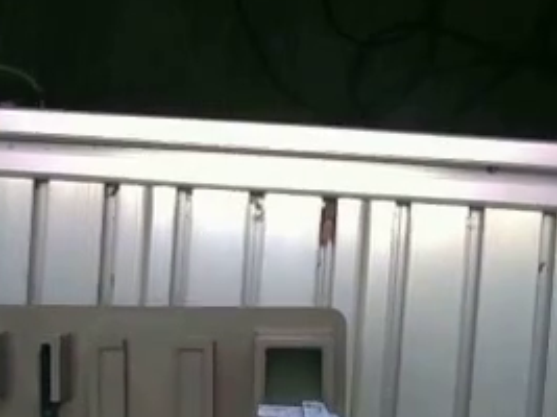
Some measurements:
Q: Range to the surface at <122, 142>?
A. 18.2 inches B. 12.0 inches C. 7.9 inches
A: A
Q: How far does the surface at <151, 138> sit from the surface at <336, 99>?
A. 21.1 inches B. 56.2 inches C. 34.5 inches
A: C
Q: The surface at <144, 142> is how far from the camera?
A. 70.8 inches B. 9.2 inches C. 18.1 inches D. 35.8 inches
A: C
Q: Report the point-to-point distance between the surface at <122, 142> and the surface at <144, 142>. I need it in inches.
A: 0.5 inches.
